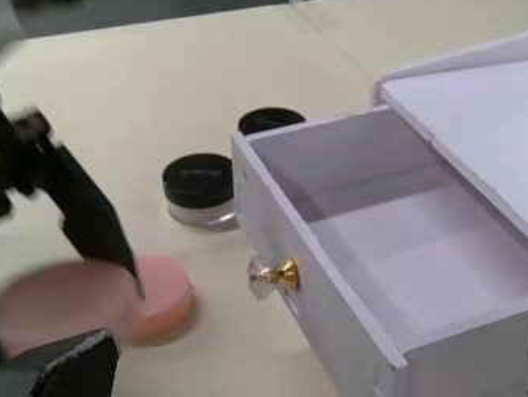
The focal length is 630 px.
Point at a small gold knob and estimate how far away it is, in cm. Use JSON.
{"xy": [266, 279], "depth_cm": 23.8}
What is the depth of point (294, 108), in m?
0.547
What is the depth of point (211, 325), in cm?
35.1
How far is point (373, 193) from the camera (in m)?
0.304
